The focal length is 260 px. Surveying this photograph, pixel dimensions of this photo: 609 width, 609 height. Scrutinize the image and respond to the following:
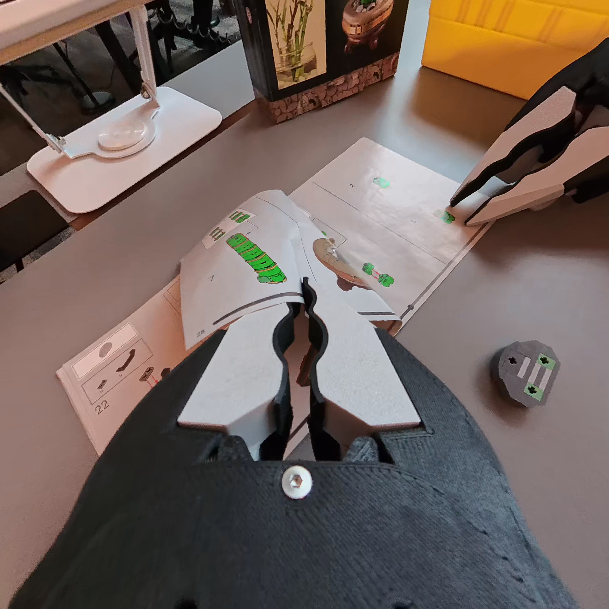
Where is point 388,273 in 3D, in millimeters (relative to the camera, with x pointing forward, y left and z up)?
(224, -74, 27)

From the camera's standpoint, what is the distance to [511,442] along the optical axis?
163 mm

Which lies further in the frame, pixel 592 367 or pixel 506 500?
pixel 592 367

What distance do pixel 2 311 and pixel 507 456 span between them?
16.80 inches

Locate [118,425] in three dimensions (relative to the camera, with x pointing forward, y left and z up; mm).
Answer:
(187, 136, -88)

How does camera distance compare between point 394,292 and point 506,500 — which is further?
point 394,292

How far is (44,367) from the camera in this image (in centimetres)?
21.2

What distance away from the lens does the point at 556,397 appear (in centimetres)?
17.3

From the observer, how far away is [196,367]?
0.08 m

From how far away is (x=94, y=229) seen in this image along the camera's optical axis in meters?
0.28

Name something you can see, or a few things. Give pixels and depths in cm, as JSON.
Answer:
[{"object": "yellow bin", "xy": [510, 39], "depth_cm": 28.3}, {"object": "lego set box", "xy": [316, 49], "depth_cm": 28.7}, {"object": "instruction booklet", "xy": [379, 211], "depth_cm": 25.5}]

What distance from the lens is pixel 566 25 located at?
24.9 centimetres

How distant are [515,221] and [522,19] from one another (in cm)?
22.5

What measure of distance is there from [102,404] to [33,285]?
0.513 ft

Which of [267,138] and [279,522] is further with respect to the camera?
[267,138]

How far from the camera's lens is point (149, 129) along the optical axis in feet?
1.10

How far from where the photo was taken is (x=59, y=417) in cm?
19.3

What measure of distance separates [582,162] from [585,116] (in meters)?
0.06
